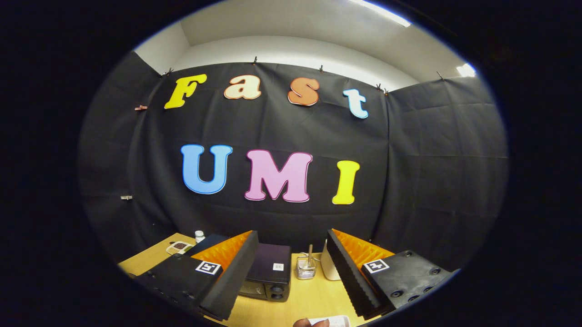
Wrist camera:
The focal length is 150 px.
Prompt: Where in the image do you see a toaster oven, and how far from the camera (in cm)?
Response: (268, 277), 30.5 cm

